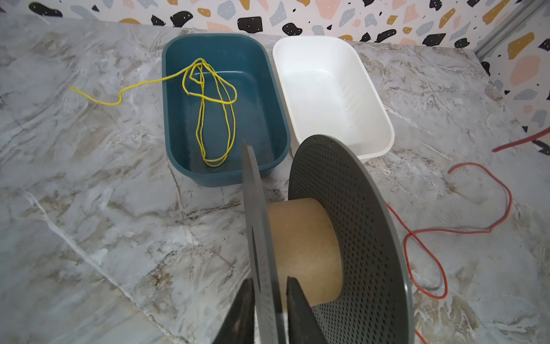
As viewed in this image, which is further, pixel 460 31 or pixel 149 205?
pixel 460 31

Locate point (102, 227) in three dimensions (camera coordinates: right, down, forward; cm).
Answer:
(-22.5, 5.6, 25.7)

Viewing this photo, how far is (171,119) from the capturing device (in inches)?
10.49

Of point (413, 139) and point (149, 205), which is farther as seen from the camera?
point (413, 139)

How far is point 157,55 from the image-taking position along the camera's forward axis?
0.374 m

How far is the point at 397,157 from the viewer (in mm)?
369

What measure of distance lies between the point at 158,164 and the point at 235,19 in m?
0.353

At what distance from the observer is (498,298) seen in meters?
0.299

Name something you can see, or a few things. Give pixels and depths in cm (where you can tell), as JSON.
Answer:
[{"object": "white bin", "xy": [327, 89], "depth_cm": 40.1}, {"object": "yellow wire", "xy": [201, 116]}]

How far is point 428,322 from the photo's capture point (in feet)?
0.896

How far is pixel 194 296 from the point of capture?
9.63 inches

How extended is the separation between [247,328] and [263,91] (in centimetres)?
33.8

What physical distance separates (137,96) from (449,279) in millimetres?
583

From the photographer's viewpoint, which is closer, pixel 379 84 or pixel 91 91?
pixel 91 91

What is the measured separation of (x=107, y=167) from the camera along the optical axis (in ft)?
0.937

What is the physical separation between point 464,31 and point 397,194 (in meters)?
0.523

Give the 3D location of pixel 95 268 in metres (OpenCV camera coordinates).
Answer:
(-0.220, 0.100, 0.240)

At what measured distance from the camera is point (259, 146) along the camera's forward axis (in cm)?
32.9
